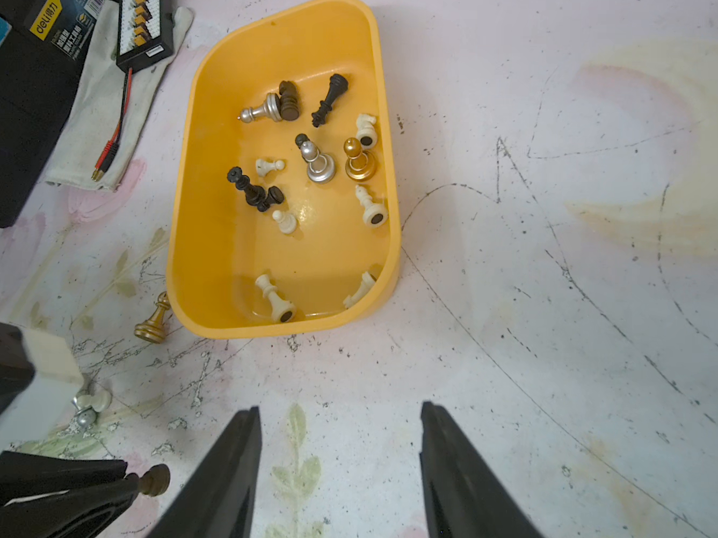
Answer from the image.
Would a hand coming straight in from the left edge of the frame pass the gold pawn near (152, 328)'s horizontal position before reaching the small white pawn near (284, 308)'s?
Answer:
Yes.
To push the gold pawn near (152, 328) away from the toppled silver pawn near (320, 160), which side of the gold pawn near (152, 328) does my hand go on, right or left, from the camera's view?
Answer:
Right.
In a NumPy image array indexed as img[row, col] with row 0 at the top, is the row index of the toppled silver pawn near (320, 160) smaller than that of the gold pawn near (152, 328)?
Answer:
Yes.
